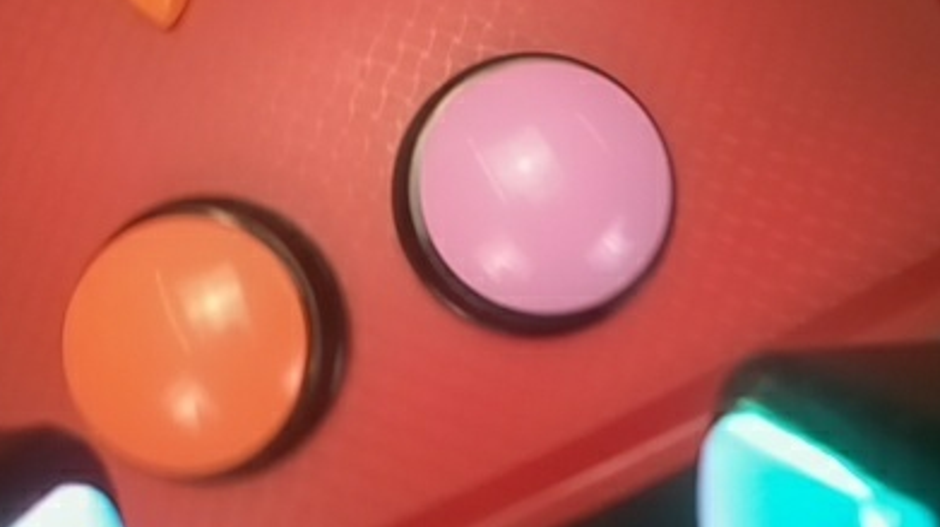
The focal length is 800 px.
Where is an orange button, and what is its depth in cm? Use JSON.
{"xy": [188, 314], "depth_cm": 22.8}
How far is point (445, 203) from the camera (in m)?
0.234
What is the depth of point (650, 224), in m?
0.233
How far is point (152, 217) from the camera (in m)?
0.243
